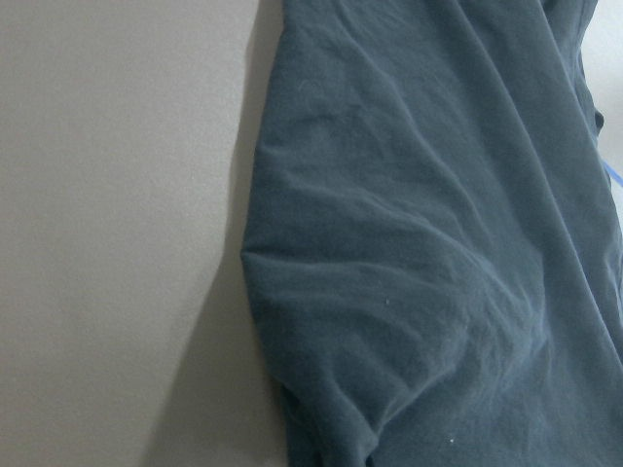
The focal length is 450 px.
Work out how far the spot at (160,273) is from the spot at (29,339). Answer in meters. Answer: 0.044
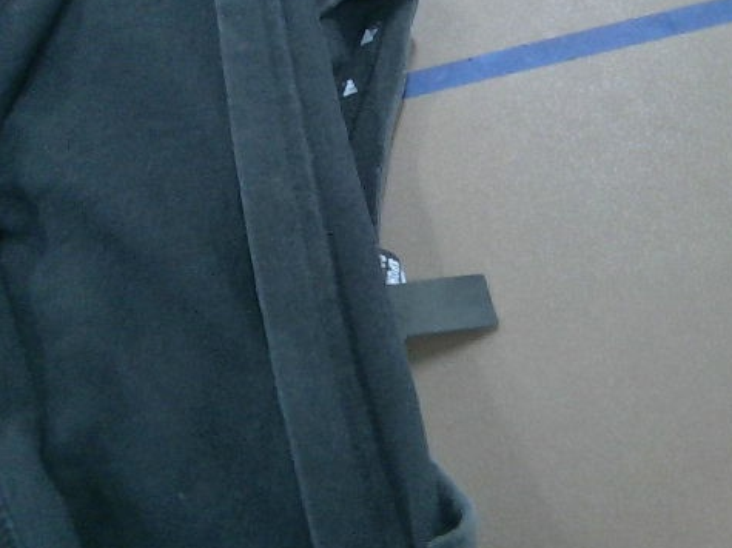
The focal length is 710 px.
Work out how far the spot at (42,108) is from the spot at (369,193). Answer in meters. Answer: 0.120
